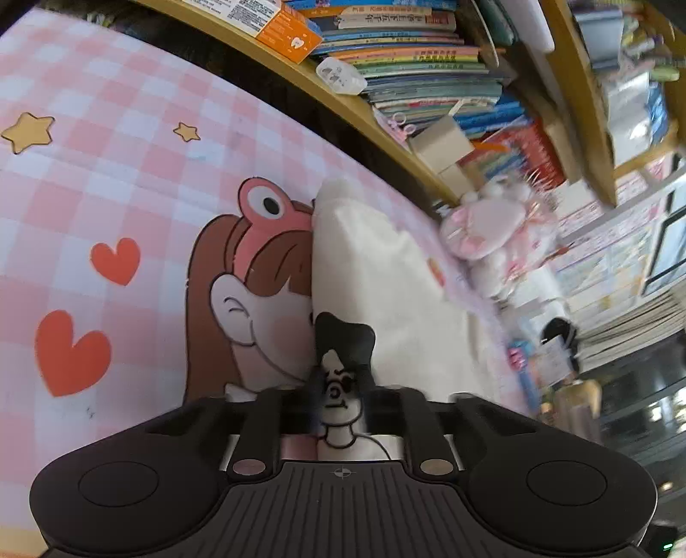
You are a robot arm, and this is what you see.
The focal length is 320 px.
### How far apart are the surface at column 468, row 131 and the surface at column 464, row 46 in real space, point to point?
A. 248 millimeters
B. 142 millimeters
B

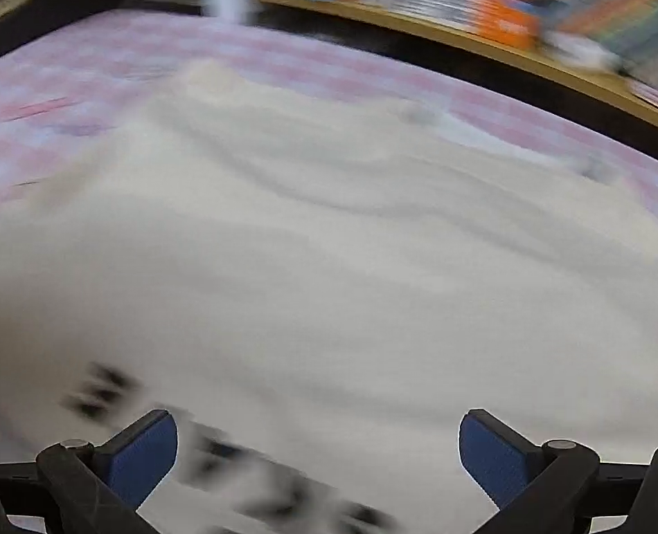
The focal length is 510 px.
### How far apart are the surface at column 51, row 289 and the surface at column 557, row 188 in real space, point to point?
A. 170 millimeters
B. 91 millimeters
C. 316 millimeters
C

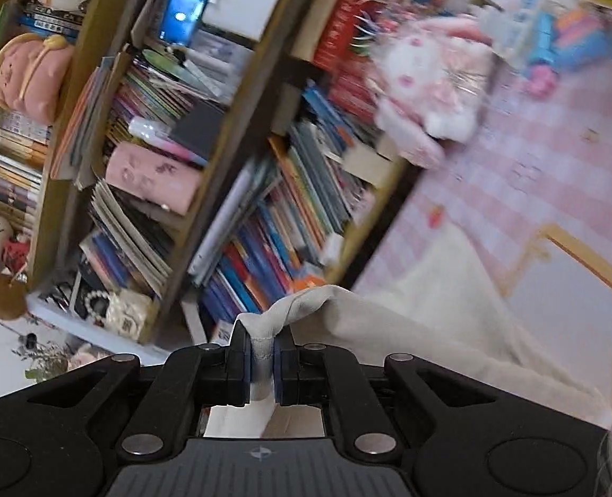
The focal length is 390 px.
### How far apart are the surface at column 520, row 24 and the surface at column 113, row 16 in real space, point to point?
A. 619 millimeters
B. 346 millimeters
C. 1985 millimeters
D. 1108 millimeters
A

